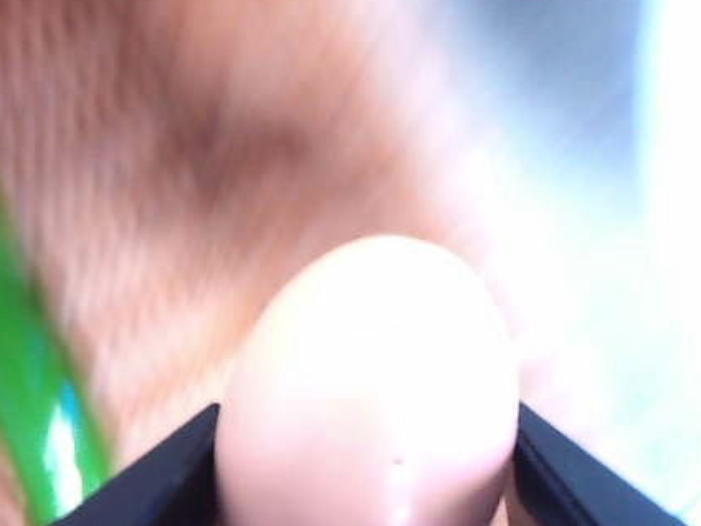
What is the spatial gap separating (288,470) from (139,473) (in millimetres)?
22

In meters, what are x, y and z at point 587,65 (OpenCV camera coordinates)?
(0.082, -0.068, 0.255)

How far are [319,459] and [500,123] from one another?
0.177m

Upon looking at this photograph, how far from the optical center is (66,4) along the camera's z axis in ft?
0.636

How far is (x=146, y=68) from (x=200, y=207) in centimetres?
3.9

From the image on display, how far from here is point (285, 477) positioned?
91 mm

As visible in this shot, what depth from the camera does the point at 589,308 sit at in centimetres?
25.6

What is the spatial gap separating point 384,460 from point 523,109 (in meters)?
0.183

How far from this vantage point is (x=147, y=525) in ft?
0.291

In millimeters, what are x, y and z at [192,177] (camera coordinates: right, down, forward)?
(-43, -23, 206)

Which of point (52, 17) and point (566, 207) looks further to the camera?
point (566, 207)

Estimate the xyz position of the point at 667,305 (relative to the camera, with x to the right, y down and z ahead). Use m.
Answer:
(0.114, 0.015, 0.268)

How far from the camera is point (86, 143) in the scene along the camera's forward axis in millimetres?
198

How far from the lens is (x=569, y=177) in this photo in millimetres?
254

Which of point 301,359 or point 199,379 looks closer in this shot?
point 301,359

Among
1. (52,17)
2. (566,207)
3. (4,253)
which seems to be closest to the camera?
(4,253)

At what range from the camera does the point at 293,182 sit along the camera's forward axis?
0.214 m

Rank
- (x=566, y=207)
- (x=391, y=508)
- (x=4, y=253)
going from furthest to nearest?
(x=566, y=207) → (x=4, y=253) → (x=391, y=508)

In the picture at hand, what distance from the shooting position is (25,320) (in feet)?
0.552

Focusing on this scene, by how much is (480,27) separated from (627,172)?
7.4 cm

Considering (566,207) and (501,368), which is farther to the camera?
(566,207)

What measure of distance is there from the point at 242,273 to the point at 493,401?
0.124 m

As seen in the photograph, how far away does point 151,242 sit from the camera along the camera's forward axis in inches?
8.03
